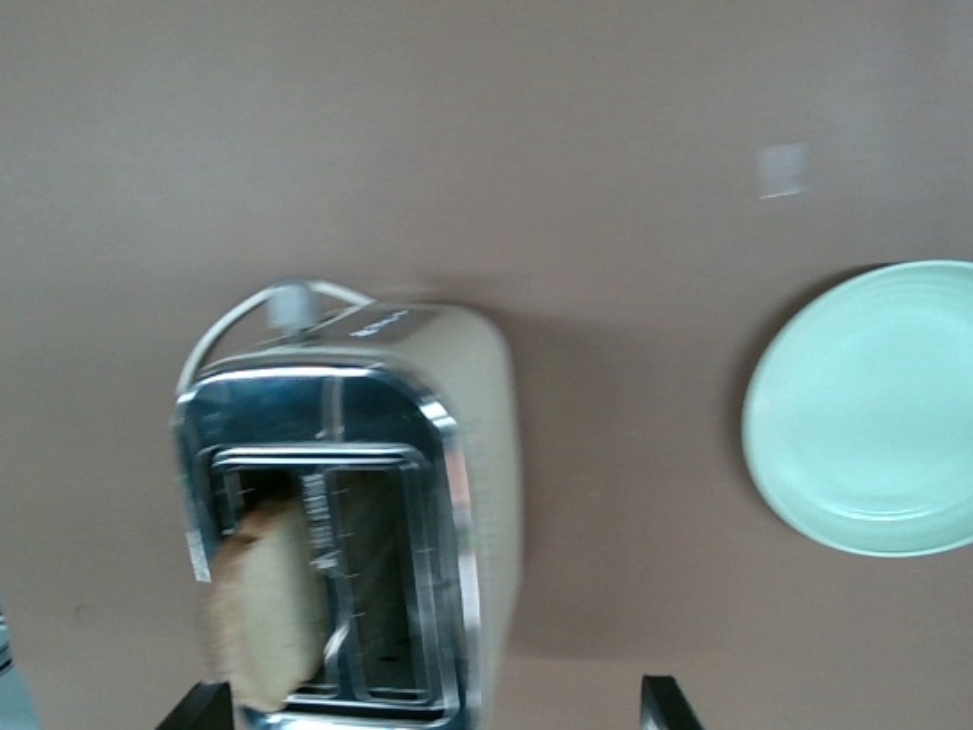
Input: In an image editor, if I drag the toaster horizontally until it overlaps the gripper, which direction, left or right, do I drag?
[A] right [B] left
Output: A
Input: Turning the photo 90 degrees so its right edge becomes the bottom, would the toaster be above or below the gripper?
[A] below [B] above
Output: B
